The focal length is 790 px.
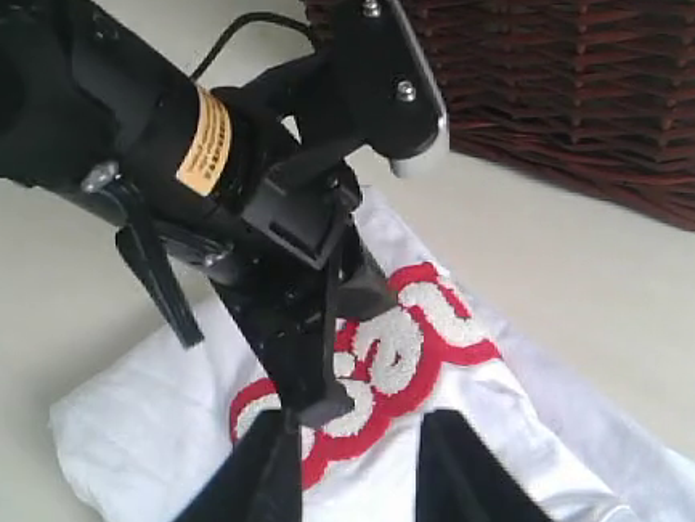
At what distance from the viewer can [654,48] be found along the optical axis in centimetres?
35.2

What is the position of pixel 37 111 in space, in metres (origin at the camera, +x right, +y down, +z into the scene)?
(-0.086, -0.042, 0.221)

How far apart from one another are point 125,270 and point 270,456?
1.461ft

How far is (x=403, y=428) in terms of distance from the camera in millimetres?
415

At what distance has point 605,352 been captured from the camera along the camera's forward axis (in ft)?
1.383

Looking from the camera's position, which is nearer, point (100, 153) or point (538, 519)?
point (538, 519)

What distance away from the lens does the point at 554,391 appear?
16.39 inches

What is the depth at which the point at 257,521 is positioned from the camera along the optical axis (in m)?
0.084

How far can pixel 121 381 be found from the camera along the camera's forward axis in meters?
0.462

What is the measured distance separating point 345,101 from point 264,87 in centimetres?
3.9

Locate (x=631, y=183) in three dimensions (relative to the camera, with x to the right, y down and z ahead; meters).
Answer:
(0.160, -0.043, 0.445)

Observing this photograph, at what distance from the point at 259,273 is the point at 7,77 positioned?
12.8cm

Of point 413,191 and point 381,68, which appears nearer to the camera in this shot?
point 381,68

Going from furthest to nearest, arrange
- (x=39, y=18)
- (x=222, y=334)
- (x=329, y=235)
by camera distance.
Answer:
(x=222, y=334), (x=329, y=235), (x=39, y=18)

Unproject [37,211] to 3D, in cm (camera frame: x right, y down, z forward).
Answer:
(-22.1, -3.6, 56.8)

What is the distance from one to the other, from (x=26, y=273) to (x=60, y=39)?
357mm

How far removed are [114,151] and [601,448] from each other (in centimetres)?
28.0

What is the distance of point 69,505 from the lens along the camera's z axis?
17.56 inches

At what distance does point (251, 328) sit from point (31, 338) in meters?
0.257

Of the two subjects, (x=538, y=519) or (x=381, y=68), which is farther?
(x=381, y=68)

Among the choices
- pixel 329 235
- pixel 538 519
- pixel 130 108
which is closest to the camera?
pixel 538 519

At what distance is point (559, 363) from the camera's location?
42.3cm

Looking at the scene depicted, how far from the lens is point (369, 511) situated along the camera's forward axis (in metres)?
0.406
